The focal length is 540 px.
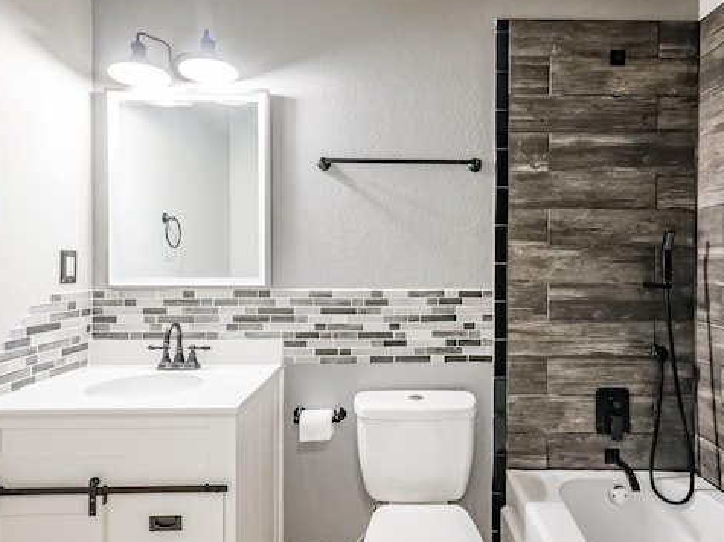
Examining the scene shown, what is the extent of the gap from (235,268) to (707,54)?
6.57 ft

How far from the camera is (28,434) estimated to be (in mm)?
1591

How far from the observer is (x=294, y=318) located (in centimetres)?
216

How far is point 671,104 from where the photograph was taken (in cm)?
201

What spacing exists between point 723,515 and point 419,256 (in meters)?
1.37

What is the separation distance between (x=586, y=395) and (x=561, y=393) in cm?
10

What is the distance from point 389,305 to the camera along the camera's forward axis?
2152mm

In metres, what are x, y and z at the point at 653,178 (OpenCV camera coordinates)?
(1.14, -0.36, 2.03)

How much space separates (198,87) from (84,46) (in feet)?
1.46

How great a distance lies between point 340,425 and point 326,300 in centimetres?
50

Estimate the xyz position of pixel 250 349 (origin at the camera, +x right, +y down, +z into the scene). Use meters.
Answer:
(-0.43, 0.31, 2.16)

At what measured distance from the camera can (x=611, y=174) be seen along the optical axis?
2036 millimetres

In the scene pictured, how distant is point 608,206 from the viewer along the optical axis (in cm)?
204

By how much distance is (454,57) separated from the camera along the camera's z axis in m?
2.09

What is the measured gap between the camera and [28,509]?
1.59m

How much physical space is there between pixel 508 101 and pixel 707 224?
0.89 m

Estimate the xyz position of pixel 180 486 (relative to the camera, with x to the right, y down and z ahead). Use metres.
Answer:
(-0.51, 0.61, 1.58)

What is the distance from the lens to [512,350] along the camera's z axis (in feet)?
6.92
